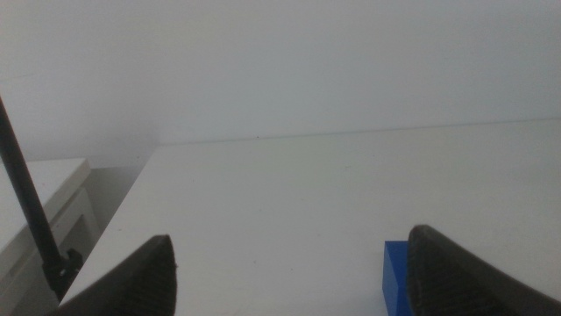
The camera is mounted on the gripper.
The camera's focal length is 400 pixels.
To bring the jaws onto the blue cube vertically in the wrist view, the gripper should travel 0.121 meters down.
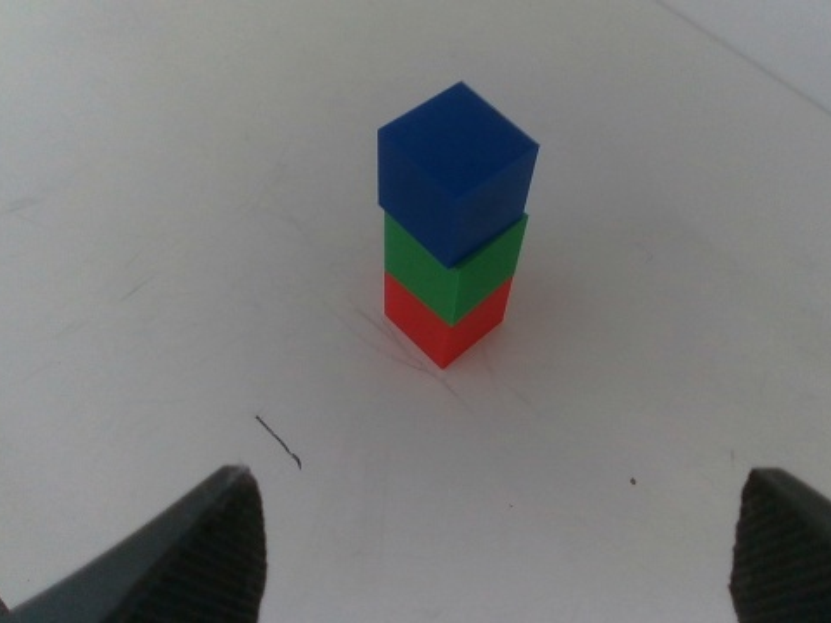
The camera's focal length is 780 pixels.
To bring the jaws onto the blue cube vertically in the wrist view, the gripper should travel 0.019 meters up.
